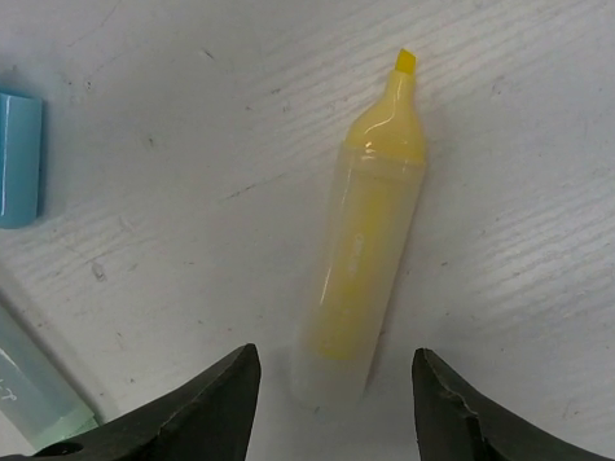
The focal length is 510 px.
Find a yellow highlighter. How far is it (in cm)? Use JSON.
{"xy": [380, 167], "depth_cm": 13.2}
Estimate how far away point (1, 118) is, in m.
0.138
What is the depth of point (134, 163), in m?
0.152
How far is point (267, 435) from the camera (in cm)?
17.7
